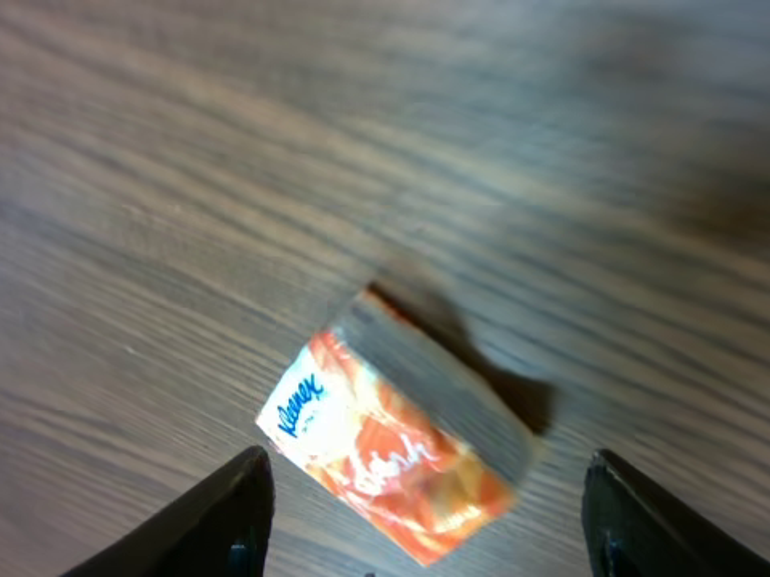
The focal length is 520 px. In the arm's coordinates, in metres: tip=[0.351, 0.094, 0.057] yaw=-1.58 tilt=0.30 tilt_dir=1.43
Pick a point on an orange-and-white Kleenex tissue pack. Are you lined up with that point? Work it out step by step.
Orange-and-white Kleenex tissue pack: at (392, 423)
Where the gripper would land: (493, 324)
Gap right in the picture ≈ -0.020 m
Gap up in the picture ≈ -0.018 m
Picture right, in the arm's axes = (cos(yaw), sin(yaw)) = (cos(-1.58), sin(-1.58)) = (-0.009, -1.000)
Picture up, in the arm's axes = (-sin(yaw), cos(yaw)) = (1.000, -0.009)
Move = gap right × picture right + gap up × picture up = -0.020 × (-0.009, -1.000) + (-0.018) × (1.000, -0.009) = (-0.018, 0.020) m
Target = tip + move = (0.351, 0.094) + (-0.018, 0.020) = (0.333, 0.114) m
Length of the move = √((-0.018)² + 0.020²) = 0.027 m
Lined up (within 0.02 m)? 0.027 ≥ 0.02, so no
